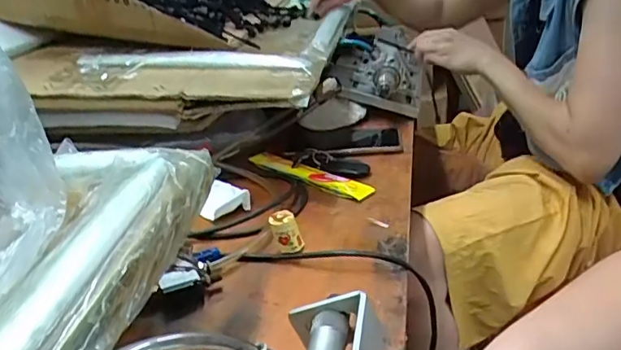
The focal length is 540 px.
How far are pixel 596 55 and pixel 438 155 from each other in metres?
0.48

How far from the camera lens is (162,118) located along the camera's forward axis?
0.68 m

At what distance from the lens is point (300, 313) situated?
0.35 meters

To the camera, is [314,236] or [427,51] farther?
[427,51]

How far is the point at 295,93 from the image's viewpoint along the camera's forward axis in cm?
64.3

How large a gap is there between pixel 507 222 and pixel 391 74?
274 millimetres

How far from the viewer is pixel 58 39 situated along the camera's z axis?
2.901ft

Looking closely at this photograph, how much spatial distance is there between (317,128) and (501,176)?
30.3 centimetres

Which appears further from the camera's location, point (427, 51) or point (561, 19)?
point (427, 51)

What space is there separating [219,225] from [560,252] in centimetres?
47.8

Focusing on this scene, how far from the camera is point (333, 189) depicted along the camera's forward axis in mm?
655

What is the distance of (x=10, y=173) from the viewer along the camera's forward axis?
30.2 cm

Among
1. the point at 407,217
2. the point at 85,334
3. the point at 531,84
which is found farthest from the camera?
the point at 531,84

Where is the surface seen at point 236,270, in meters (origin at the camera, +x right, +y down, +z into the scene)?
(-0.071, 0.093, 0.523)

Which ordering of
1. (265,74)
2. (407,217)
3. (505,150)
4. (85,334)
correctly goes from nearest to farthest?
1. (85,334)
2. (407,217)
3. (265,74)
4. (505,150)

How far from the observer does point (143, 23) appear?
78.6 centimetres

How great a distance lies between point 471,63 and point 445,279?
344 mm

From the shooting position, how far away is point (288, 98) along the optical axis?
626 millimetres

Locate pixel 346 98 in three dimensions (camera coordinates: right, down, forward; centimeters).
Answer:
(5.8, -12.4, 86.9)

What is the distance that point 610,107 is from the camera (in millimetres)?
785

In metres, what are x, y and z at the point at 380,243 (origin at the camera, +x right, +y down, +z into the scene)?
(0.070, 0.068, 0.536)

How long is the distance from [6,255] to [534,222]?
0.67m
